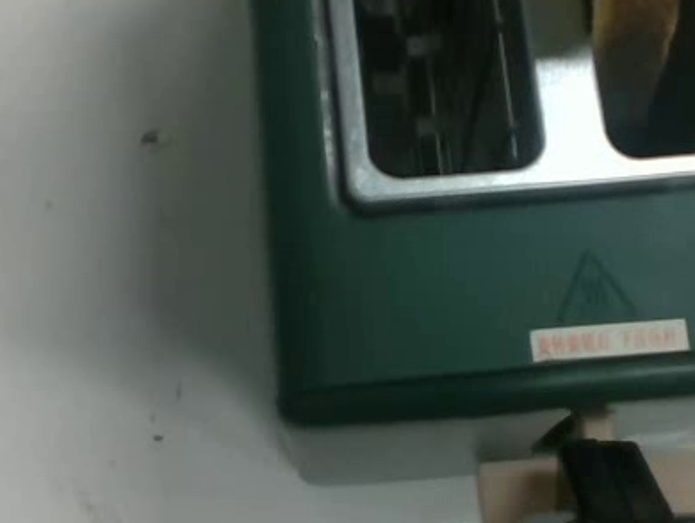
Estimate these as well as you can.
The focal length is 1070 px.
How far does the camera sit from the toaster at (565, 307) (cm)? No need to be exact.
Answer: The camera is 20 cm from the toaster at (565, 307).
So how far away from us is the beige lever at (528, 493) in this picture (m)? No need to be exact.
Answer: Around 0.20 m.
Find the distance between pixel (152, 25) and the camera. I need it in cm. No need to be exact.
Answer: Its depth is about 38 cm.
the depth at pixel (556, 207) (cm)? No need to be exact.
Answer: 21 cm or so.
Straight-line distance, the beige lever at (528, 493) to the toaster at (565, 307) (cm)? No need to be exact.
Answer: Looks like 4 cm.
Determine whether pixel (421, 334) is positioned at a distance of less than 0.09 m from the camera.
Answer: no
